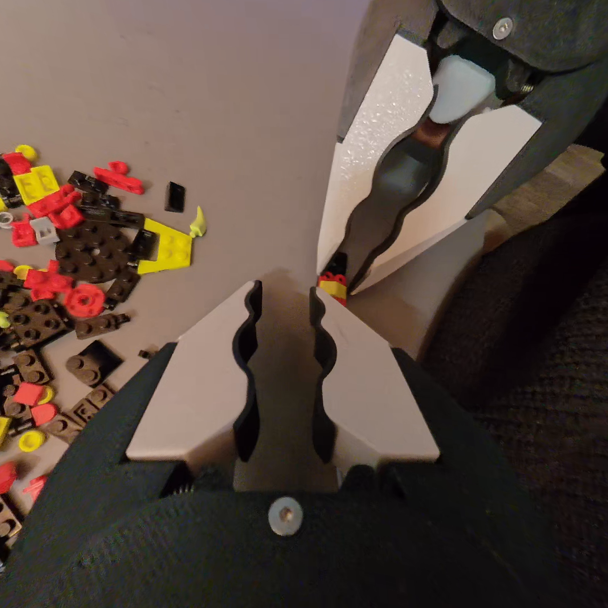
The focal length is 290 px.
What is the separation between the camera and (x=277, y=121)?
20.1cm

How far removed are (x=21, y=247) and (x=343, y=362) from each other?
0.523ft

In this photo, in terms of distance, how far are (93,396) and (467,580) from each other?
14.0cm

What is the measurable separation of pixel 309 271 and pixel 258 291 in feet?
0.181

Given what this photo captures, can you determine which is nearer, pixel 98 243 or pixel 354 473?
pixel 354 473

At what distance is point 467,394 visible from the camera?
0.469ft

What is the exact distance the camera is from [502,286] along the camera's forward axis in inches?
7.14

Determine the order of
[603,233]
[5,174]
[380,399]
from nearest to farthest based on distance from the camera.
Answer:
[380,399]
[5,174]
[603,233]

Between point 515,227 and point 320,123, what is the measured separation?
57.56 inches

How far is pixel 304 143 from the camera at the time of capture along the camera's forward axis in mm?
202

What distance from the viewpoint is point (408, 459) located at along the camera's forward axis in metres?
0.063

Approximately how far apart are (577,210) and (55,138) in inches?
15.34

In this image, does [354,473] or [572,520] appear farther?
[572,520]

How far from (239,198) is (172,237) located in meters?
0.048

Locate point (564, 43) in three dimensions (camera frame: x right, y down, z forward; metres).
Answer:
(0.089, -0.089, 0.109)

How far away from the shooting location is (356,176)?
0.137 meters

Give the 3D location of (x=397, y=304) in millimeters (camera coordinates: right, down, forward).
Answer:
(58, 1, 188)

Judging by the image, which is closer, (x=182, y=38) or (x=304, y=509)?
(x=304, y=509)

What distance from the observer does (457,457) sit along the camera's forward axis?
0.063 metres

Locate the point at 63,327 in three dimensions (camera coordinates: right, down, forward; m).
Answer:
(-0.106, 0.011, 0.123)

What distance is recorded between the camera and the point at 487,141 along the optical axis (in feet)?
0.408

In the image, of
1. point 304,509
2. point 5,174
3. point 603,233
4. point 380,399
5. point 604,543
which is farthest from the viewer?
point 603,233

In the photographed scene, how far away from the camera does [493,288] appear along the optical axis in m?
0.181
